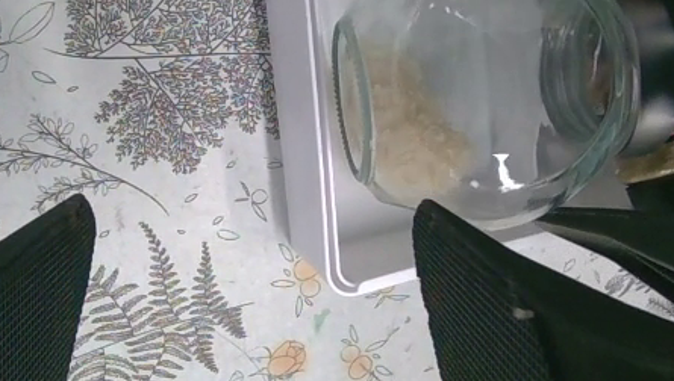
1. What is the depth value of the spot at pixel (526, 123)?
Approximately 19.9 cm.
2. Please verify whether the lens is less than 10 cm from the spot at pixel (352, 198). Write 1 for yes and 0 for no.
0
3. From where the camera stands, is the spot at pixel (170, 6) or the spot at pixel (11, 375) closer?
The spot at pixel (11, 375).
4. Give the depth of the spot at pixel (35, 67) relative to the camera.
Approximately 22.7 cm.
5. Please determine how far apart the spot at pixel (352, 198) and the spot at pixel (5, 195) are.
Approximately 14.4 cm.
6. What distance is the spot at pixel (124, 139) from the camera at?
Approximately 24.8 cm.
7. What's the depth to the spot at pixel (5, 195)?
Approximately 23.4 cm.
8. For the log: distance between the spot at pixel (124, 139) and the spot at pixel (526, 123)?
Approximately 14.7 cm.
